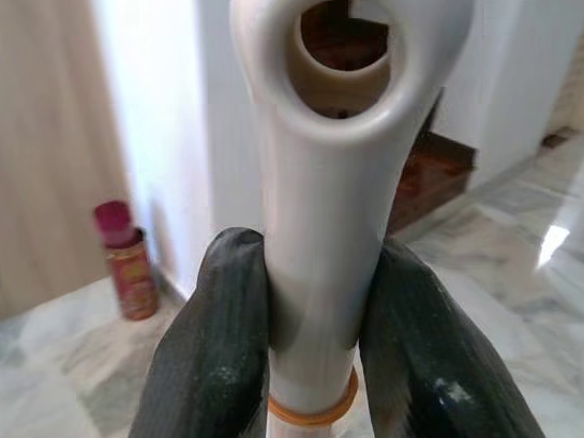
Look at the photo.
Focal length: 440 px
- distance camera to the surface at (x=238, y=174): 81.9 centimeters
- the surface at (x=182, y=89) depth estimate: 74.6 centimeters
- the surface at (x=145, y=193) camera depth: 104.8 centimeters
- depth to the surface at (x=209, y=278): 7.4 centimeters
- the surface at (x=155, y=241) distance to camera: 111.2 centimeters
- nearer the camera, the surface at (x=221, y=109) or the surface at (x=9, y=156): the surface at (x=221, y=109)
